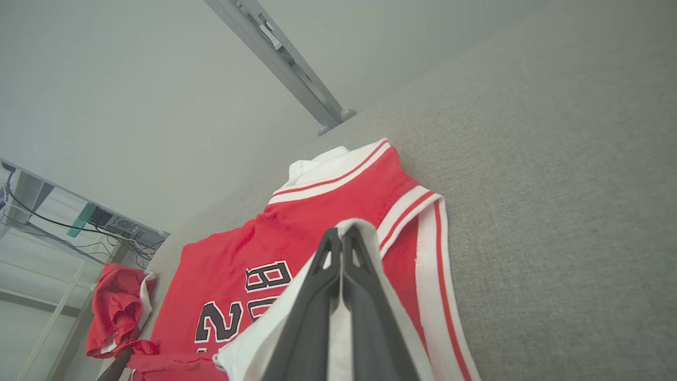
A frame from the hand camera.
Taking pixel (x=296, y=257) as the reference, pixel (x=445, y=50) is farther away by 0.29 m.
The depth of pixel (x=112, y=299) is 0.37 m.
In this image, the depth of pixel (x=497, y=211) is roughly 0.17 m.
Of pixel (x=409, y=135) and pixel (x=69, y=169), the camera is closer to pixel (x=409, y=135).
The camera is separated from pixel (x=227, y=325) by 0.25 m.
